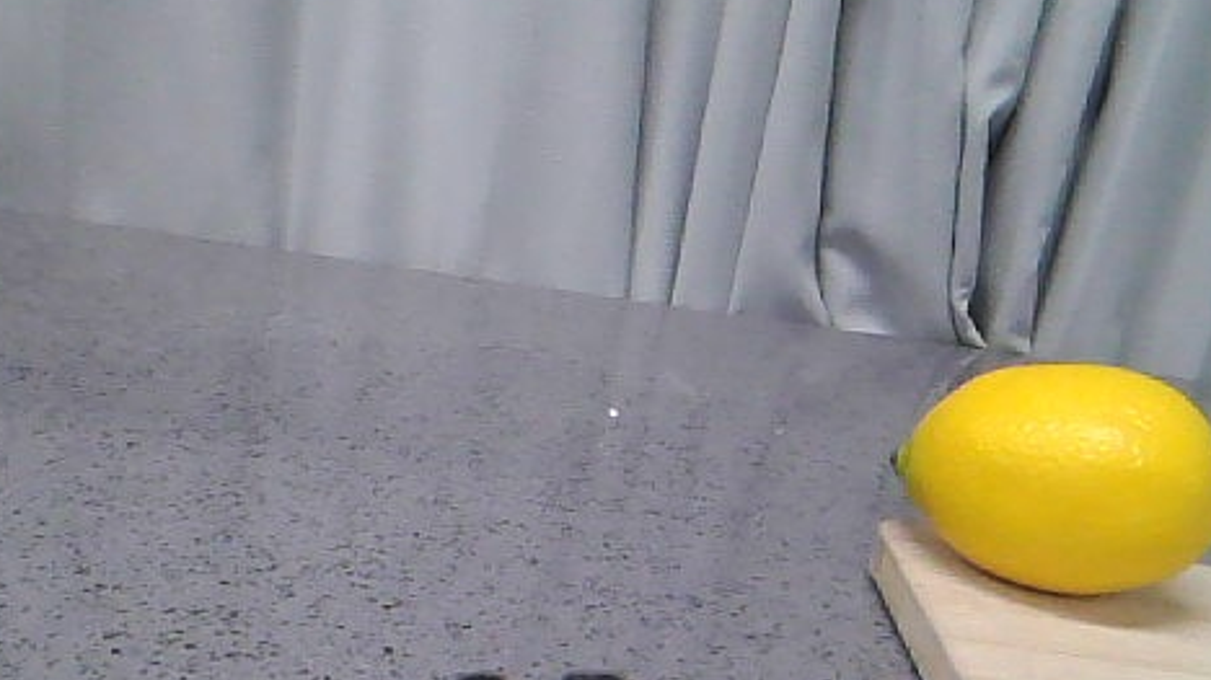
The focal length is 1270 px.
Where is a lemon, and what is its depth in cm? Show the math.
Pixel: (1069, 477)
Endpoints: (1012, 366), (1129, 590)
Span in the image = √((1129 - 1012)² + (590 - 366)²) = 253 px
True span ≈ 7.0 cm
Distance = focal length · true span / span in the image = 1270 · 7.0 / 253 = 35.1 cm
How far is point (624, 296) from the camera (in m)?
0.72
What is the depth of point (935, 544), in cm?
39.5
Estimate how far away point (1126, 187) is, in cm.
69.1
